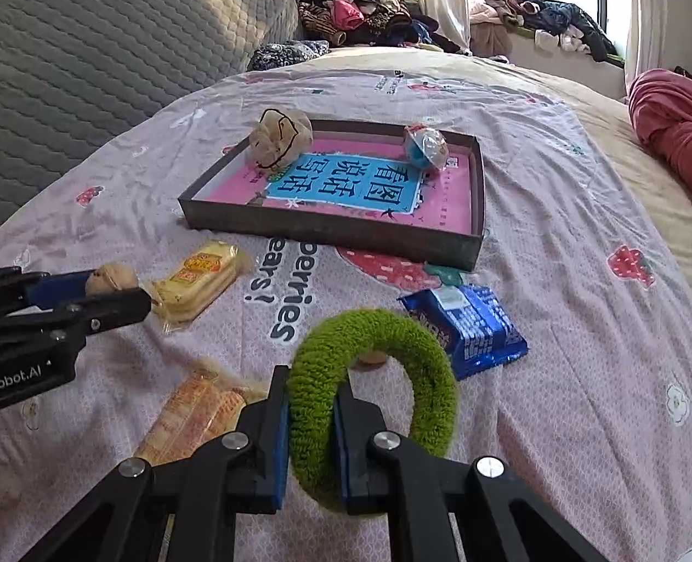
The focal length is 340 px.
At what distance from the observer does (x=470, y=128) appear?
1.546 ft

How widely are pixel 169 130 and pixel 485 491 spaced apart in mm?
731

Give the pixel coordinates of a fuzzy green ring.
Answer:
(370, 401)

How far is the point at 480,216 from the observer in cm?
28.5

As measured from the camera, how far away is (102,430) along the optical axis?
15.8 centimetres

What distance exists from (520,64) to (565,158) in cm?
238.5

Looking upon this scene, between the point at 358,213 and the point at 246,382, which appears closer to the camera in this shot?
the point at 246,382

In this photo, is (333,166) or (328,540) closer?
(328,540)

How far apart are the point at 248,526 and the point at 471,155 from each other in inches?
17.59

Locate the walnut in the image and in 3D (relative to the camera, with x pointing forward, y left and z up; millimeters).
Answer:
[112, 279], at (145, 121, 1)

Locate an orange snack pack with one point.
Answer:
(194, 409)

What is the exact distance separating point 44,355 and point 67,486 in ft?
0.442

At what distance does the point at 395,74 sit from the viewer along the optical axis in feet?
2.503

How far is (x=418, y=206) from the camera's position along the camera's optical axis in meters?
0.333

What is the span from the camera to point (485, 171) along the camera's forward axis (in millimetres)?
385

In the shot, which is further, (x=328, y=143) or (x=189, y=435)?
(x=328, y=143)

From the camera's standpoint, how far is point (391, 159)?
41.1 cm

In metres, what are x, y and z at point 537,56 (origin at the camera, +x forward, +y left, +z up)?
(1.868, -1.542, 1.734)

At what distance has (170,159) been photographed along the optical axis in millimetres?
462

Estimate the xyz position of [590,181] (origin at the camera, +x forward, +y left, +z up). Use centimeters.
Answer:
(37.5, -35.5, 14.3)
